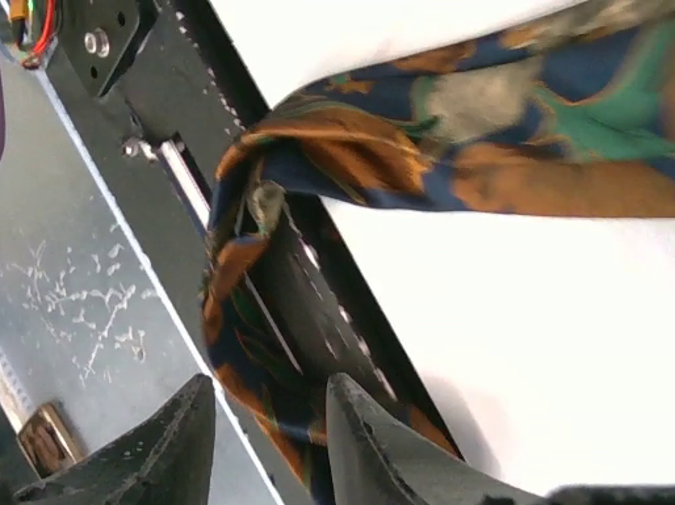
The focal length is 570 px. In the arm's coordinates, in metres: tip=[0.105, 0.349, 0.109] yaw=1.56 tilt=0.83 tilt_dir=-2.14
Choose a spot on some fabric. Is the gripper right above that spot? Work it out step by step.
Fabric: at (620, 110)
Going straight down, the gripper lands at: (453, 269)
Offset right in the picture ≈ 0.045 m
Offset up in the picture ≈ 0.062 m
Picture right, in the arm's axes = (cos(yaw), sin(yaw)) = (cos(1.56), sin(1.56)) = (0.011, 1.000)
Picture up, in the arm's axes = (-sin(yaw), cos(yaw)) = (-1.000, 0.011)
Move = offset right · picture right + offset up · picture up = 0.045 · (0.011, 1.000) + 0.062 · (-1.000, 0.011) = (-0.062, 0.046) m
Target = tip + move = (0.105, 0.349) + (-0.062, 0.046) = (0.043, 0.395) m
Distance to move = √((-0.062)² + 0.046²) = 0.077 m
Lined up (within 0.02 m)? 0.077 ≥ 0.02, so no
